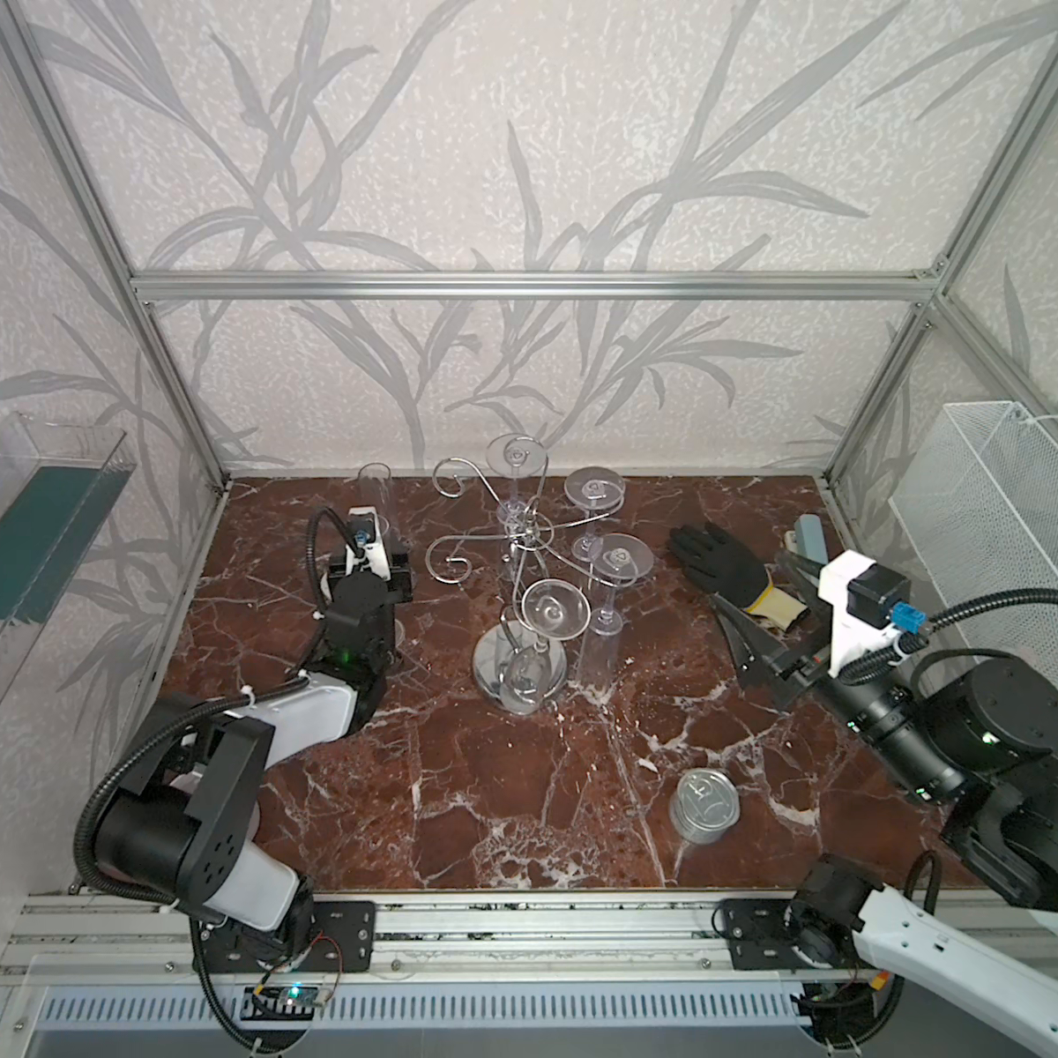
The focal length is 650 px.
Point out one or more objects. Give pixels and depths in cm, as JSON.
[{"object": "clear flute glass", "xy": [517, 457], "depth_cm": 76.8}, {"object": "aluminium frame crossbar", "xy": [141, 288], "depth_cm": 96.1}, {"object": "clear flute glass", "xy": [594, 487], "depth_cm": 77.1}, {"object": "green mat in tray", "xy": [42, 536], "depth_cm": 65.6}]
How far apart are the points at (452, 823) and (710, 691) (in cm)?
41.6
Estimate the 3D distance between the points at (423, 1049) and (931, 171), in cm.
123.5
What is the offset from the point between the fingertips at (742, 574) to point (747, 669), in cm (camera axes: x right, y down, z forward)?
-0.9, 7.5, -3.4
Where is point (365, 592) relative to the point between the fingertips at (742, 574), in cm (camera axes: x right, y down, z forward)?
-35.2, 2.8, 12.9
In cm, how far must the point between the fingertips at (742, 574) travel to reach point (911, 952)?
38.8
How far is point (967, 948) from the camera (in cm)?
58.0
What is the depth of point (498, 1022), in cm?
70.6
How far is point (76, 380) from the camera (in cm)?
87.8
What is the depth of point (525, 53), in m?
0.766
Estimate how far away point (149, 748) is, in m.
0.445
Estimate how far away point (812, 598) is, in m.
0.564
